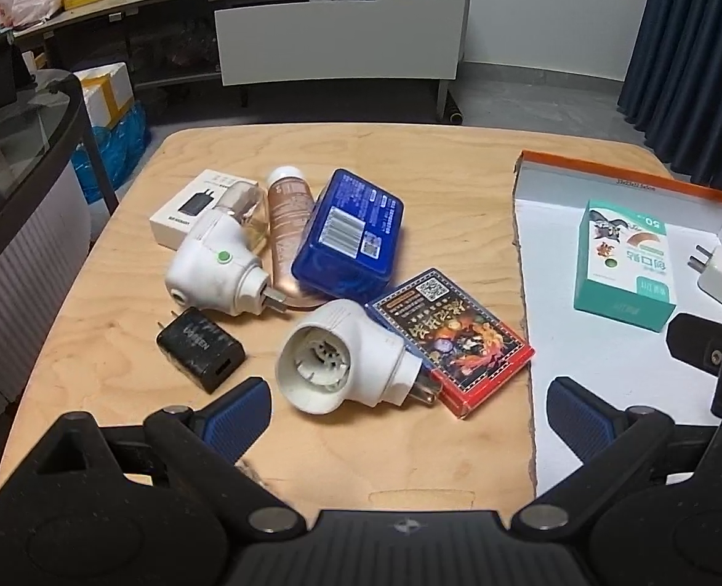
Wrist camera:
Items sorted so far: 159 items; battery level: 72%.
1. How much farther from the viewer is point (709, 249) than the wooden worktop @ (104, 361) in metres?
about 0.064m
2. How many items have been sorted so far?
So far, 159 items have been sorted.
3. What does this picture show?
A gripper with two blue-padded fingers faces a wooden table holding white plug-in sockets, a black charger, a pinkish tube and several small boxes, with a white tray on the right.
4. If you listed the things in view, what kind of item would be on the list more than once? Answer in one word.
Boxes
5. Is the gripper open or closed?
It is open
